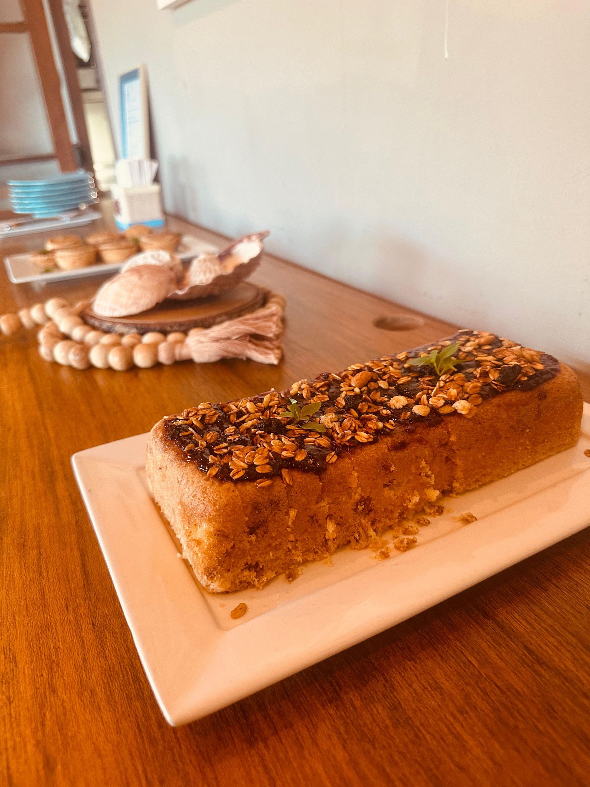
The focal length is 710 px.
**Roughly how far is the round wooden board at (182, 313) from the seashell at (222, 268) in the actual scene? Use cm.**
6.9 centimeters.

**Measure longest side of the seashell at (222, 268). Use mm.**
124 millimeters.

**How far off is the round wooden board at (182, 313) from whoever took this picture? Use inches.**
29.6 inches.

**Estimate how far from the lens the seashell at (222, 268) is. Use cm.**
77.6 centimeters.

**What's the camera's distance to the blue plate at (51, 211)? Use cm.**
140.5 centimeters.

